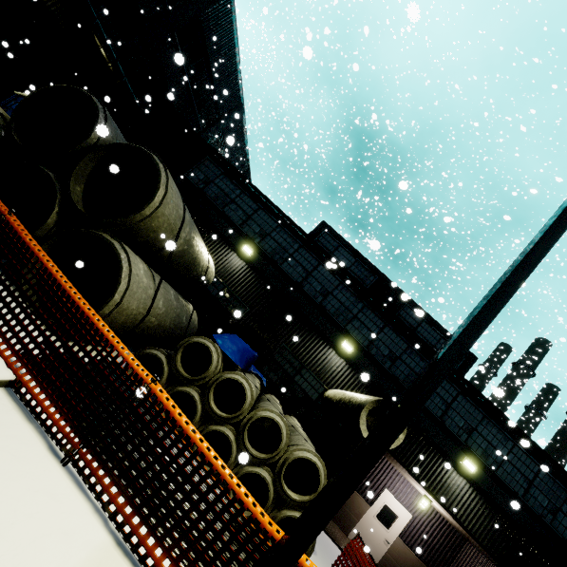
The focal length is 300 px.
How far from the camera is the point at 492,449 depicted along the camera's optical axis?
38.7ft

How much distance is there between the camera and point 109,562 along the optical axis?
277 centimetres

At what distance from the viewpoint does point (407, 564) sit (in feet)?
39.7

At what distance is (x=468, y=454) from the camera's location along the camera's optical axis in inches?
455

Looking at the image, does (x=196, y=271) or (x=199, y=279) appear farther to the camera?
(x=199, y=279)

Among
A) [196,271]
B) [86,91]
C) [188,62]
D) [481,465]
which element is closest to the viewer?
[86,91]

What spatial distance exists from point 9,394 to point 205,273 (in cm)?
704

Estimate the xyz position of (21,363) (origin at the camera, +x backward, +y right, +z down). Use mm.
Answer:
(-3466, -3055, 930)

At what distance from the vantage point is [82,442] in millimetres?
3264

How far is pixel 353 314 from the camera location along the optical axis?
43.0 feet

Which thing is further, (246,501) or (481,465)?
(481,465)

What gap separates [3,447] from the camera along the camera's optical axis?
9.13 feet

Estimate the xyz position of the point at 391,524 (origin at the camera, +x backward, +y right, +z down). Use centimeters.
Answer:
(-1251, 450, 1007)

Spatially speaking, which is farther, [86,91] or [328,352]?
[328,352]

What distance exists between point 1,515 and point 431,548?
622 inches

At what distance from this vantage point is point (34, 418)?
3.35 metres

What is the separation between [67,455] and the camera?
321 cm

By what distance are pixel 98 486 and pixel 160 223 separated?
15.7 ft

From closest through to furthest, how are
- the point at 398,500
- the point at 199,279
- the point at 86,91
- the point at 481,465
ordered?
the point at 86,91, the point at 199,279, the point at 481,465, the point at 398,500

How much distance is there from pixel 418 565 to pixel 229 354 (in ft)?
42.1

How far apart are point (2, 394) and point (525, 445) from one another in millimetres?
7623

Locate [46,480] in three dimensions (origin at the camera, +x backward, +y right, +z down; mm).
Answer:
(-2896, -2332, 1928)

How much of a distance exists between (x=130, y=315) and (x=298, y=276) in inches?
329
